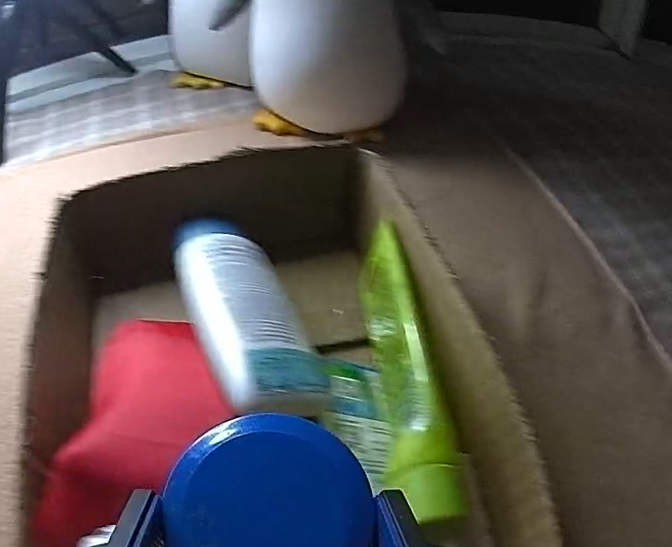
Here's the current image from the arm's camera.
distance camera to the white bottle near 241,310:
209 millimeters
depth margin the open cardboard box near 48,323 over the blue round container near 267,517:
103 millimeters
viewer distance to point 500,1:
657 millimeters
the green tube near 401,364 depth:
200 millimeters
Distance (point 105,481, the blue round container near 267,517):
84 millimeters
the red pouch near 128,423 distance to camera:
168 millimeters
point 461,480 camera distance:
159 millimeters
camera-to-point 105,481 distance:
152 millimeters
